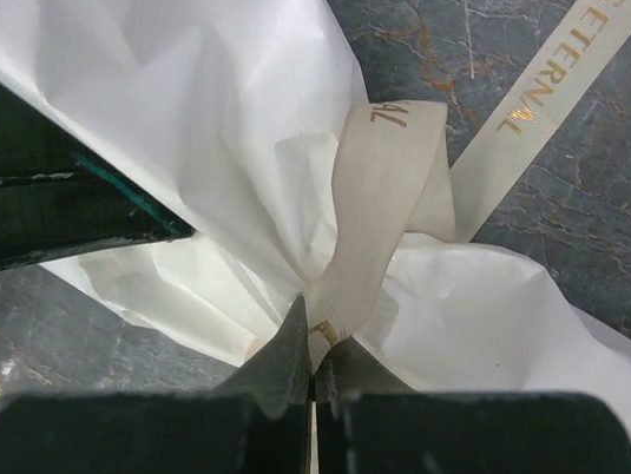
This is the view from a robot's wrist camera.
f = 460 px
Can you tell how much farther the camera is from the surface at 386,21 than from the surface at 300,338 in millimeters? Return JSON.
Answer: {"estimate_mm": 96}
Please tell me the depth of the surface at 612,150 as seen from the camera. Report lengths in millimeters. Return JSON.
Answer: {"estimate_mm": 186}
am i right that the surface at 5,20 is further from camera than the surface at 460,179
Return JSON.
Answer: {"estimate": false}
Camera distance of the surface at 30,86 in millimeters? Return JSON.
Answer: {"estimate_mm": 109}
For this image, is the surface at 48,382 less than 140 mm away from the camera? Return JSON.
Answer: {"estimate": false}
How far apart, point to point, are the surface at 612,150 and the surface at 48,382 in millimeters? Return JSON.
Answer: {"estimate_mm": 291}
